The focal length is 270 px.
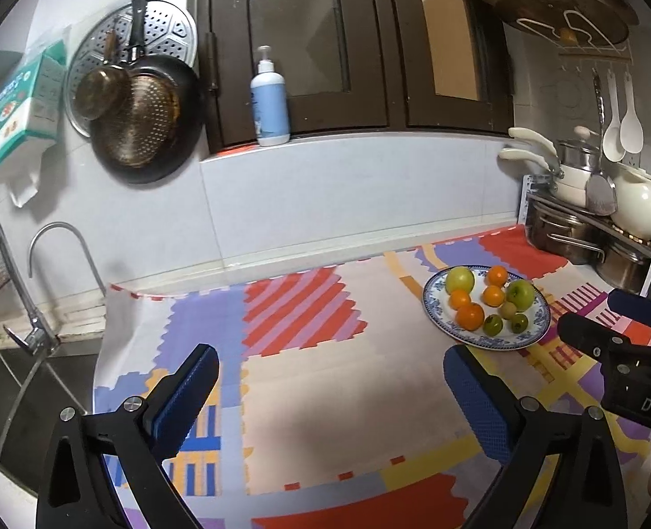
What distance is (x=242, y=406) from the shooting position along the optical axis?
0.273m

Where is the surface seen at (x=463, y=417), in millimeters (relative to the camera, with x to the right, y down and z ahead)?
(142, 158, 226)

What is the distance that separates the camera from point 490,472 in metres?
0.162

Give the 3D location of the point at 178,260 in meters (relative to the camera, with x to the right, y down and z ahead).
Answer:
(-0.281, -0.008, 0.472)

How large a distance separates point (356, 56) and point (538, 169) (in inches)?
21.69

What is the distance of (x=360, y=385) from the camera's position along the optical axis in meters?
0.290

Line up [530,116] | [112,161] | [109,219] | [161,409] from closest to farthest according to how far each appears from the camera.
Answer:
[161,409], [112,161], [109,219], [530,116]

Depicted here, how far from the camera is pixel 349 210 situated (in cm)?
50.3

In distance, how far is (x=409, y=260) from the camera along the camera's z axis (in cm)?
53.0

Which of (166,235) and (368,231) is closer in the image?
(166,235)

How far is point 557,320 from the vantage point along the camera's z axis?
0.312m

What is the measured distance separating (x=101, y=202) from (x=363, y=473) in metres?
0.579

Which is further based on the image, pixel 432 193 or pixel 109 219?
pixel 432 193

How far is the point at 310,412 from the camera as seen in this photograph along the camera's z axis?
0.862 feet

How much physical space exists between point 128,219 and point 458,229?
2.226ft

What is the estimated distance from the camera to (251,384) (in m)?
0.302

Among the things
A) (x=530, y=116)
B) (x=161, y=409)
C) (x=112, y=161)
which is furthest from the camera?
(x=530, y=116)

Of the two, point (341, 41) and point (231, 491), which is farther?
point (341, 41)

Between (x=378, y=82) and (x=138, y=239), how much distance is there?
0.561m

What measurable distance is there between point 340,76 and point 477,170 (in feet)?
1.166

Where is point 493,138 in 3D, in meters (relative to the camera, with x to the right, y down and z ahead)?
(0.398, -0.303, 0.517)

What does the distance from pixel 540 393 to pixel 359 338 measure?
25.2 cm

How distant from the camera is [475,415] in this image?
7.3 cm
